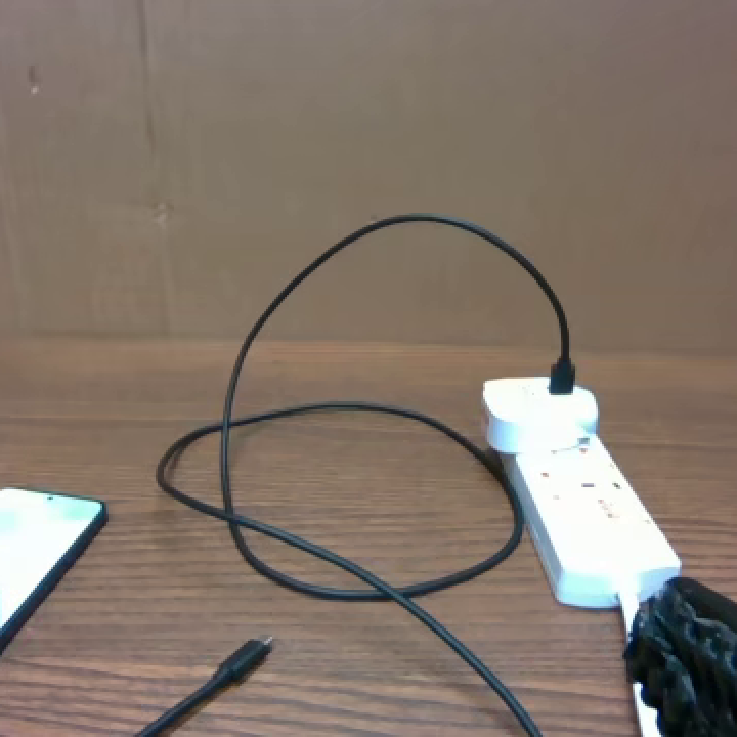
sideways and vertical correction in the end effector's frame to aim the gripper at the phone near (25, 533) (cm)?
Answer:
left 17.4, down 16.9
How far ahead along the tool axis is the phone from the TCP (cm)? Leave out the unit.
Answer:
22.7
